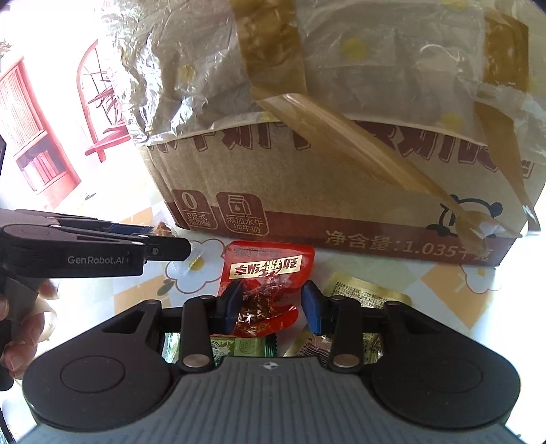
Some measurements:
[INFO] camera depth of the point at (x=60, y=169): 61.6 centimeters.
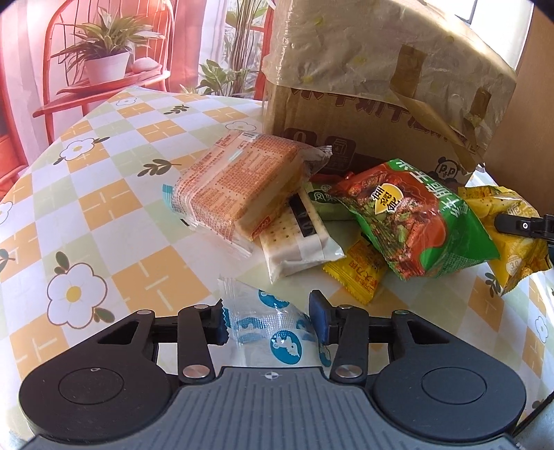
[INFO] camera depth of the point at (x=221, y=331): 9.6 centimeters.
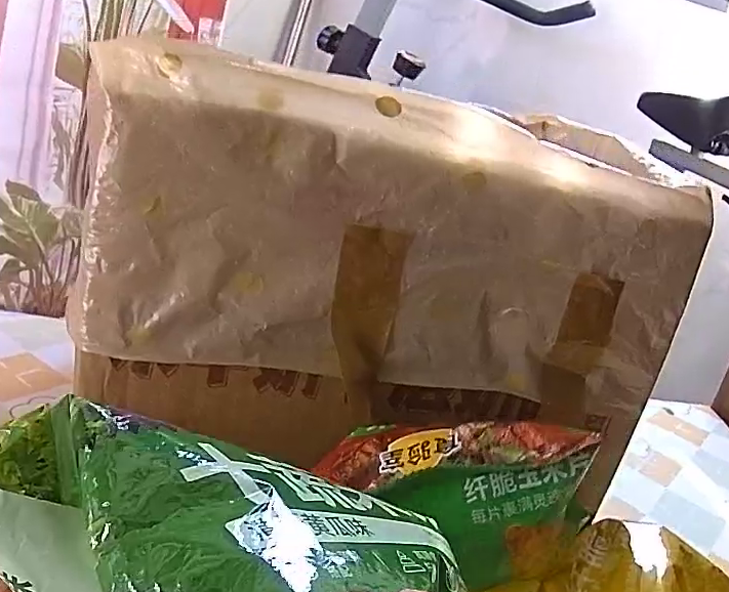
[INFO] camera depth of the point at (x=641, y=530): 33.3 centimeters.
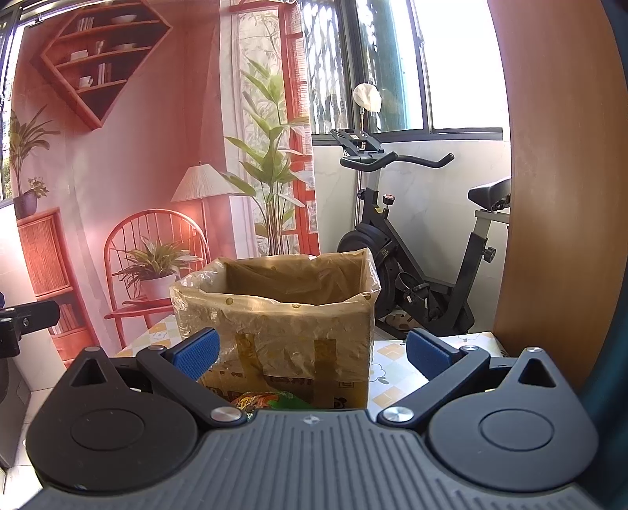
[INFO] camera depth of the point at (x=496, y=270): 110.2 centimeters.
